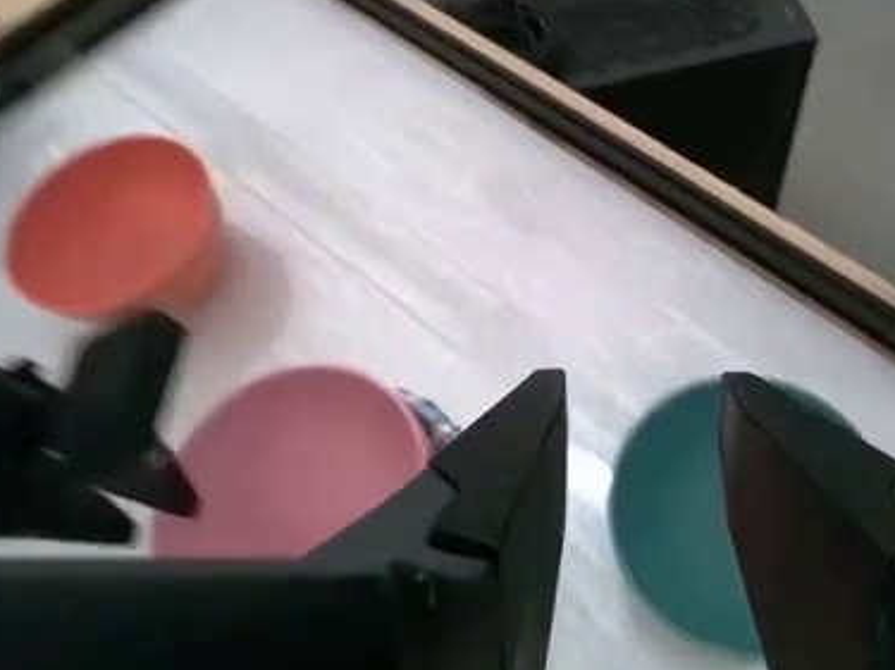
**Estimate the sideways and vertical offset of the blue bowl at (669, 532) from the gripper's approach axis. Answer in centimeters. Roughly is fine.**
Right 5 cm, down 23 cm.

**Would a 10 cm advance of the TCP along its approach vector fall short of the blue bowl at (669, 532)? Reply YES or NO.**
YES.

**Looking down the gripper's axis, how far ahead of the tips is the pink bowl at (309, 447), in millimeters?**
Roughly 278 mm.

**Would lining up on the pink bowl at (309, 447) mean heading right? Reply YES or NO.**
NO.

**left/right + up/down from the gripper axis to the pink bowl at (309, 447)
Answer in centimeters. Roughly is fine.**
Left 15 cm, down 19 cm.

